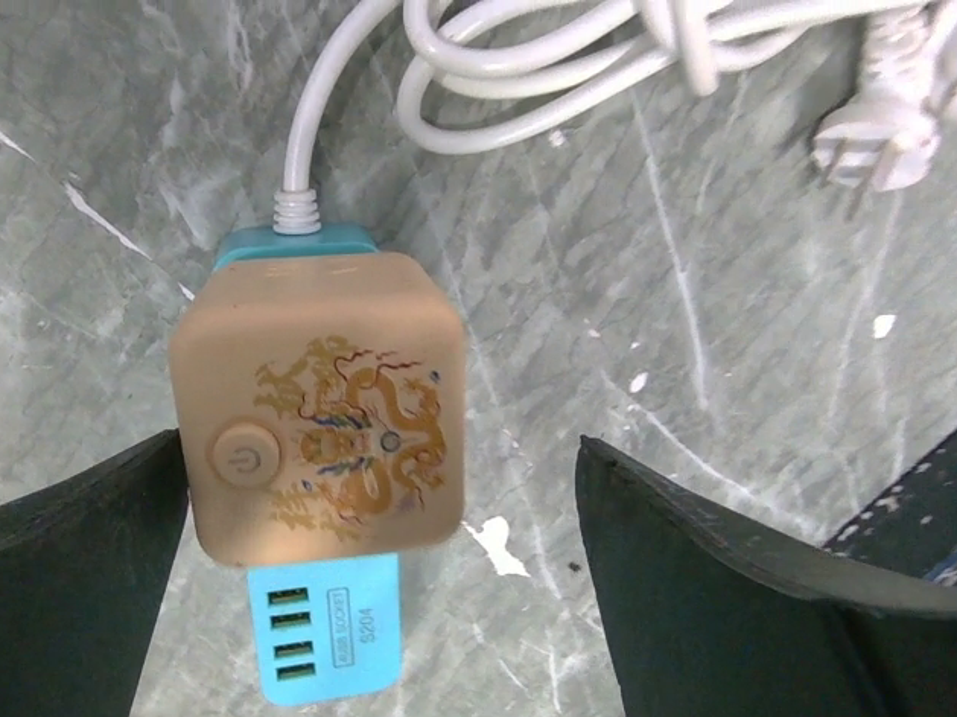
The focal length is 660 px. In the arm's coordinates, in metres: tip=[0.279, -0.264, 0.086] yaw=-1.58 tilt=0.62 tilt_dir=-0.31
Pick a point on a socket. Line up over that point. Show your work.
Socket: pixel (321, 419)
Going straight down, the gripper lands at: (382, 446)
Offset right in the image ≈ -0.014 m
Offset up in the image ≈ 0.014 m
Image right, in the arm's axes = (cos(yaw), sin(yaw)) = (cos(-1.58), sin(-1.58)) = (-0.009, -1.000)
Image up, in the arm's axes = (-sin(yaw), cos(yaw)) = (1.000, -0.009)
Move = offset right * image right + offset up * image up = -0.014 * (-0.009, -1.000) + 0.014 * (1.000, -0.009) = (0.014, 0.014) m
Target = tip + move = (0.279, -0.264) + (0.014, 0.014) = (0.293, -0.250) m
Distance to move = sqrt(0.014^2 + 0.014^2) = 0.01980 m
Lined up already (within 0.02 m)? 0.01980 < 0.02, so yes
